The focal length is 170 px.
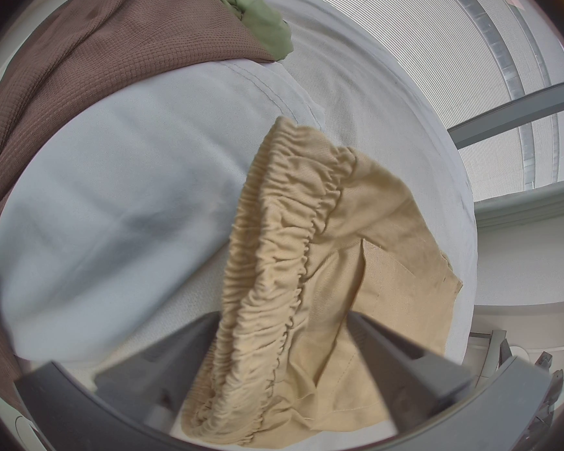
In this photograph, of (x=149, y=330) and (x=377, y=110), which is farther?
(x=377, y=110)

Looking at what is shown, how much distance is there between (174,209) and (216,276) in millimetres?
44

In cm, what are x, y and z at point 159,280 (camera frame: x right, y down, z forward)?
(-5.9, 2.6, 6.7)

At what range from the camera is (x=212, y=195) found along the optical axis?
7.7 centimetres

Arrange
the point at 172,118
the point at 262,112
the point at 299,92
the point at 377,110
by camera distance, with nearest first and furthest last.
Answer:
the point at 172,118 < the point at 262,112 < the point at 299,92 < the point at 377,110

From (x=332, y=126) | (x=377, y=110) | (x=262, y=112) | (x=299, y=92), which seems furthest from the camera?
(x=377, y=110)

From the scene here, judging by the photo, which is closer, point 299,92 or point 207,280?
point 207,280

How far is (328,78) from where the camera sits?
0.534 feet

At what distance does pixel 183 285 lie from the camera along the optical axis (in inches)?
3.21

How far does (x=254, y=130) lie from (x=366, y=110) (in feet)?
0.630

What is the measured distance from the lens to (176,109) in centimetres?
5.9

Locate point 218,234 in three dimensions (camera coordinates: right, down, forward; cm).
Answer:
(-3.4, 0.4, 8.5)

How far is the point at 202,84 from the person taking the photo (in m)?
0.065

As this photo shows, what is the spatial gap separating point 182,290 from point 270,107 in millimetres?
116

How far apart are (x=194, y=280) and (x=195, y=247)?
0.072 ft

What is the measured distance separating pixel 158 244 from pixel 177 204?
20mm

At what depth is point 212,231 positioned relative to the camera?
0.269ft

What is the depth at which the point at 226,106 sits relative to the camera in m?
0.072

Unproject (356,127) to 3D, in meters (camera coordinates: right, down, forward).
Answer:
(0.084, -0.111, 0.165)

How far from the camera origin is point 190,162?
0.067m

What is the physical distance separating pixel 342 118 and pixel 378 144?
60 mm

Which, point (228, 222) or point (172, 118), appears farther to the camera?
point (228, 222)

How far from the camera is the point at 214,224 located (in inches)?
3.22
